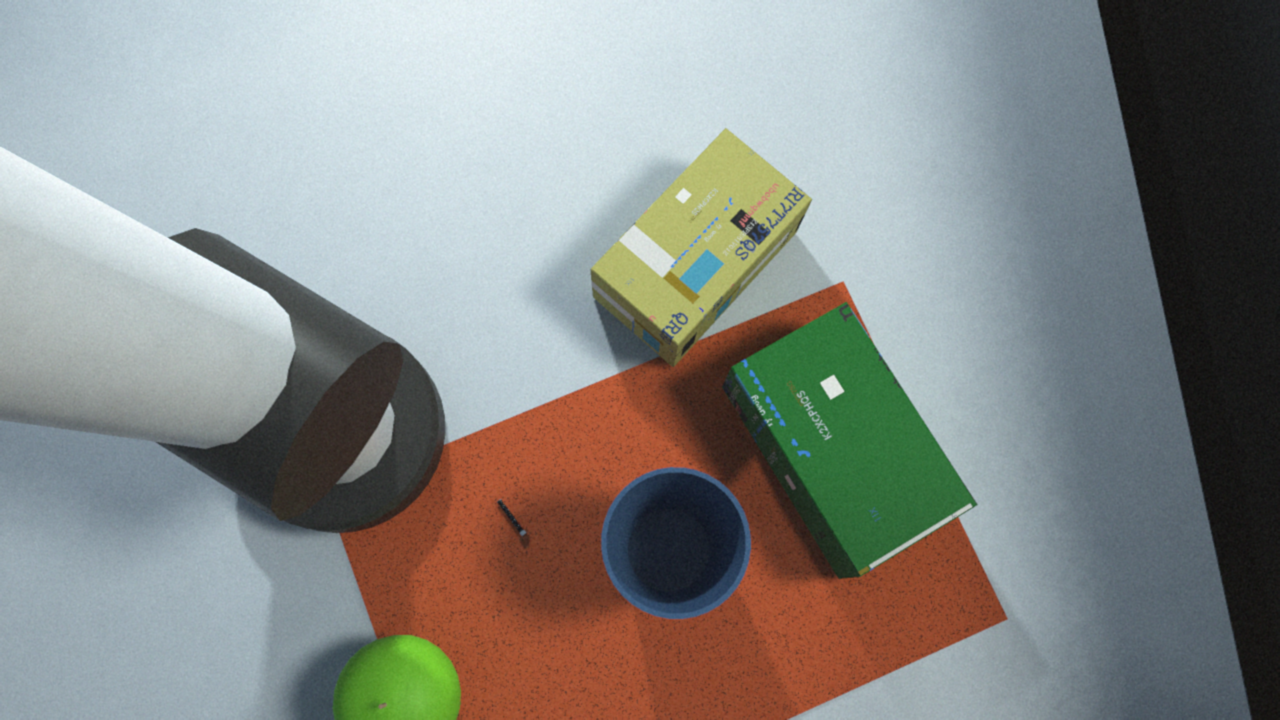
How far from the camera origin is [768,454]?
698 millimetres

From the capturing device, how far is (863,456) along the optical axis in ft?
2.138

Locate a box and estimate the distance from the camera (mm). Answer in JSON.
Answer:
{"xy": [698, 246], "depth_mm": 680}

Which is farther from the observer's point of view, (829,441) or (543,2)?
(543,2)

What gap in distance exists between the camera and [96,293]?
12.49 inches

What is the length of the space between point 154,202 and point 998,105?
62.9 cm

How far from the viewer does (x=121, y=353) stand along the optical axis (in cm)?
34.0

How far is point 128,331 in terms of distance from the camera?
0.337m

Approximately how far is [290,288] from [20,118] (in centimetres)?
40.7

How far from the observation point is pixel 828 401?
65.9 cm

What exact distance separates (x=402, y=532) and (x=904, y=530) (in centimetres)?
33.0

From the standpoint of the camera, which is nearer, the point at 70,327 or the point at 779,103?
the point at 70,327

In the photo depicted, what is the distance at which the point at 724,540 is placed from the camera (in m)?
0.652

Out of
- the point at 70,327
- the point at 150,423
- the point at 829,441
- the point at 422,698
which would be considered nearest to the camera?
the point at 70,327

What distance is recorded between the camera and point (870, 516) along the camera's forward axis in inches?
25.33

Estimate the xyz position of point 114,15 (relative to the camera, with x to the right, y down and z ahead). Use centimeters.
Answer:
(-39.9, -26.1, 78.5)

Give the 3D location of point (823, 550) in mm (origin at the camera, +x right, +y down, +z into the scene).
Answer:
(123, 128, 695)

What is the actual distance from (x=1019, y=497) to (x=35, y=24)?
80.2 cm
